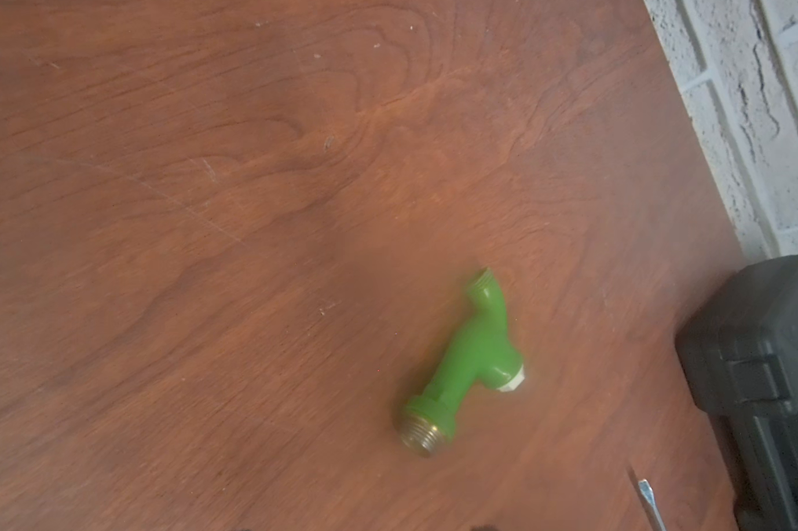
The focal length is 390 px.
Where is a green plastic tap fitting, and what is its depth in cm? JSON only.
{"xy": [462, 360], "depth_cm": 20.7}
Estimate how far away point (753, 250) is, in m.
0.458
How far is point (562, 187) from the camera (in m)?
0.299
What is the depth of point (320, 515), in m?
0.181
